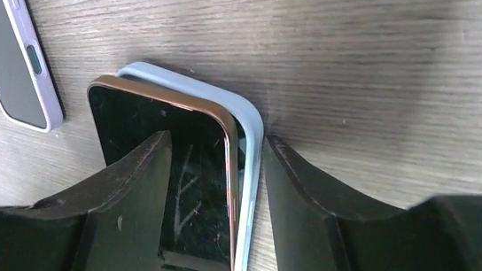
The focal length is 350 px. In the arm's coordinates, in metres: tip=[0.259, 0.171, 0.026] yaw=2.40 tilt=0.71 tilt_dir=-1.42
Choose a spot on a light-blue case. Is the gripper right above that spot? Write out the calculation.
Light-blue case: at (234, 103)
Spot straight below the gripper: (216, 142)
Error right in the picture ~ 0.006 m
Error up in the picture ~ 0.018 m
Picture right, in the arm's axes = (cos(yaw), sin(yaw)) = (cos(2.40), sin(2.40)) = (-0.737, 0.675)
Picture up, in the arm's axes = (-sin(yaw), cos(yaw)) = (-0.675, -0.737)
Move = error right * picture right + error up * picture up = 0.006 * (-0.737, 0.675) + 0.018 * (-0.675, -0.737) = (-0.017, -0.009) m
New position = tip + move = (0.259, 0.171) + (-0.017, -0.009) = (0.242, 0.162) m
Length of the move = sqrt((-0.017)**2 + (-0.009)**2) = 0.019 m
Lined up (within 0.02 m)? 0.019 < 0.02, so yes
